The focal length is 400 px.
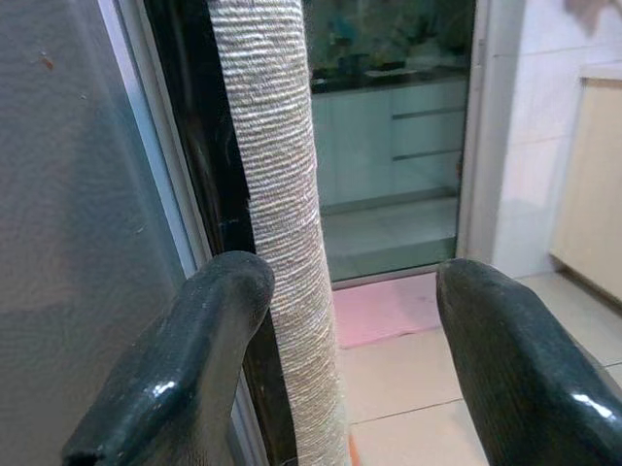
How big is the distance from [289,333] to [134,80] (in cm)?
7.8

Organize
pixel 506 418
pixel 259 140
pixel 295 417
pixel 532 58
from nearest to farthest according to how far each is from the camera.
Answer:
pixel 506 418 < pixel 259 140 < pixel 295 417 < pixel 532 58

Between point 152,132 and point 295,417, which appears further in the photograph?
point 295,417

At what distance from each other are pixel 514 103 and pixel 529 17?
0.621 ft

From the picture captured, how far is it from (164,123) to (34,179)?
0.039m

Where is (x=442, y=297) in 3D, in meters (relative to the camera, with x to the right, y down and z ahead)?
(0.033, 0.017, 0.102)

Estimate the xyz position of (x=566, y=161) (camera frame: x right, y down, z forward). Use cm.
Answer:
(69.5, -20.0, 108.5)

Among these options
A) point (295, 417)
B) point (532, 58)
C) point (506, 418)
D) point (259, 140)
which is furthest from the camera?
point (532, 58)

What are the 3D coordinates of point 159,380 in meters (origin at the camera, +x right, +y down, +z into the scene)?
(-0.022, 0.021, 0.057)

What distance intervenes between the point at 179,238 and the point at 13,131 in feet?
0.153

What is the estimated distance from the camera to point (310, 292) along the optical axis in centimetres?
11.6

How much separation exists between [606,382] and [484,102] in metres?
1.121

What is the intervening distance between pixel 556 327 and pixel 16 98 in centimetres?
12.3

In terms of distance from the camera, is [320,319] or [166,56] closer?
[166,56]

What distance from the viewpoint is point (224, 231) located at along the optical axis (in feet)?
0.347

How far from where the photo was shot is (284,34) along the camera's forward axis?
0.089 metres

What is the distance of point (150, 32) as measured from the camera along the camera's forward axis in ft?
0.278

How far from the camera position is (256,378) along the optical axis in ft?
0.409

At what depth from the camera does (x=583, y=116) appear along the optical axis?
1018mm

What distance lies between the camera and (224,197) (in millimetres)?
100

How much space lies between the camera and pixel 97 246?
0.369ft

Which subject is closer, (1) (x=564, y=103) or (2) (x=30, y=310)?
(2) (x=30, y=310)

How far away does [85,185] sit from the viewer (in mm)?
104
